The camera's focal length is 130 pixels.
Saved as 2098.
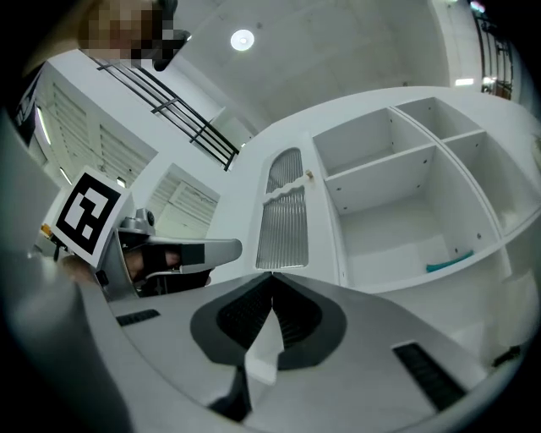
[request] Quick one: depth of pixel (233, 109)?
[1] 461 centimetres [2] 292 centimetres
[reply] [2] 292 centimetres
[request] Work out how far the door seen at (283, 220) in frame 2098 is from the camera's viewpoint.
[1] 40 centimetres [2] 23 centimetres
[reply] [1] 40 centimetres
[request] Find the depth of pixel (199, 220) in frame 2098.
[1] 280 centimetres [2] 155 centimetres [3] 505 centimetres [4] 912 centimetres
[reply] [1] 280 centimetres
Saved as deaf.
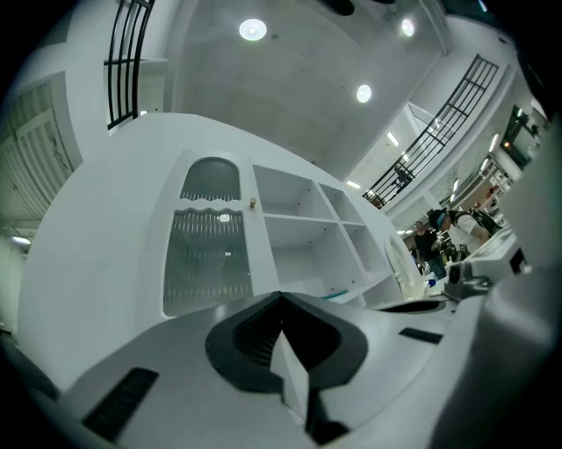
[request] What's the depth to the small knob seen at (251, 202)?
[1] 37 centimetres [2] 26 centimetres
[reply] [1] 37 centimetres
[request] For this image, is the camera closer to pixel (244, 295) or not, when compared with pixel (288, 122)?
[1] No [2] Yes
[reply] [2] Yes
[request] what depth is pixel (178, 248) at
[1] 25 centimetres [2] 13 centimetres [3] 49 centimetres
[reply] [1] 25 centimetres
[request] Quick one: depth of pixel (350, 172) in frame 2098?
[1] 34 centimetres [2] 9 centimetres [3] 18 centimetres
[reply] [1] 34 centimetres
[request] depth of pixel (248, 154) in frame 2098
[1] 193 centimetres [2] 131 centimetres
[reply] [1] 193 centimetres
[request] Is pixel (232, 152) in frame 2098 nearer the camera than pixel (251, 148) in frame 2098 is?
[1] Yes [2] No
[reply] [2] No
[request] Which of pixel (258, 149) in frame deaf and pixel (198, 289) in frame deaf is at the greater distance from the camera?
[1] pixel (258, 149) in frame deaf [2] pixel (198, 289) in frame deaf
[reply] [1] pixel (258, 149) in frame deaf
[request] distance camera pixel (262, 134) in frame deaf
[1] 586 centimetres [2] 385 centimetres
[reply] [2] 385 centimetres
